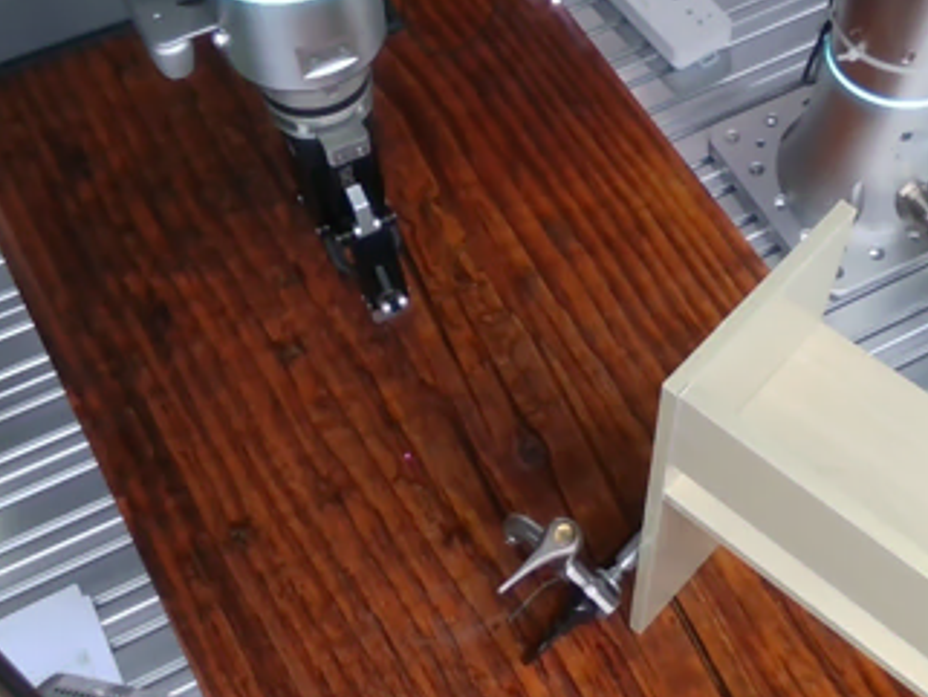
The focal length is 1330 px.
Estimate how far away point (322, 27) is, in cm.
73.1
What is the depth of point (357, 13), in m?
0.743
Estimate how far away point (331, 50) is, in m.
0.748
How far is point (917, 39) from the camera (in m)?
1.043
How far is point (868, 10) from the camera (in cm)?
104.6
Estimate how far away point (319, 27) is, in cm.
73.0
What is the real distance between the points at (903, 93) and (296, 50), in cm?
55.7
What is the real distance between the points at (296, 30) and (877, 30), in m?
0.516
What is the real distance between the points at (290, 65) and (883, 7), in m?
0.502
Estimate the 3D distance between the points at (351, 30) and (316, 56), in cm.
2.4
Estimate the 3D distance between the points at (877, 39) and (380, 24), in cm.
45.6
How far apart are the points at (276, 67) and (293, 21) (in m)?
0.038
